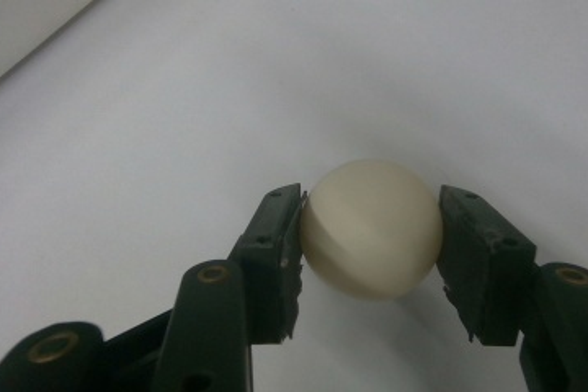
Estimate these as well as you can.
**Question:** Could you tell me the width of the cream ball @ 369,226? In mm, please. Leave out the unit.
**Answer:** 37

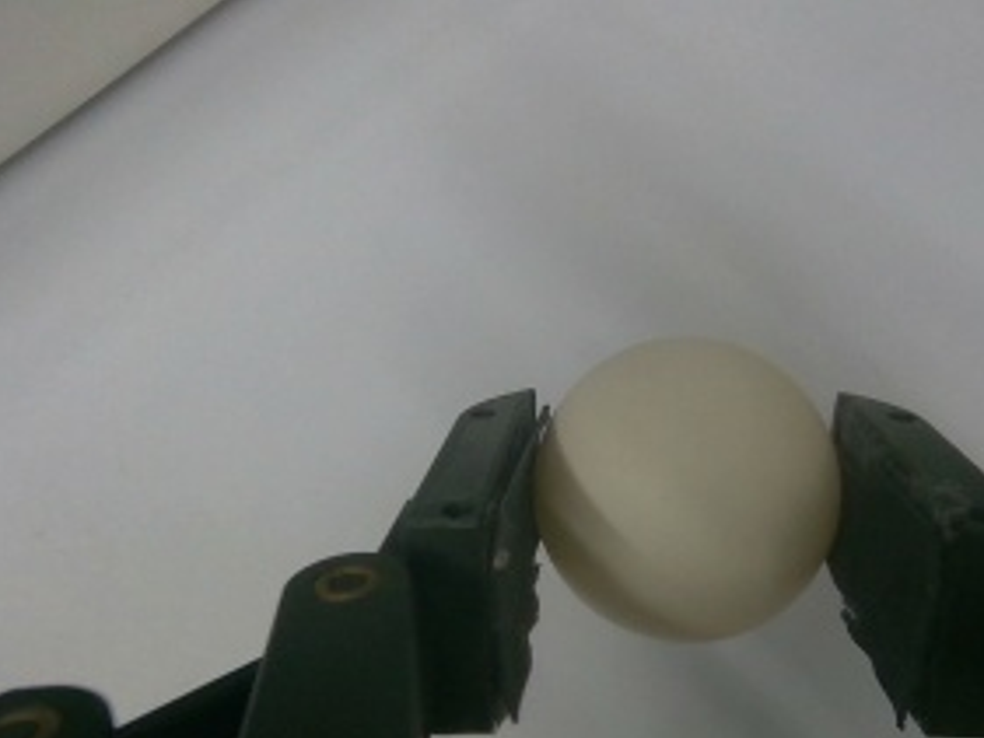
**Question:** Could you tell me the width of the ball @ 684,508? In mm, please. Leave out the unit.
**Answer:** 37

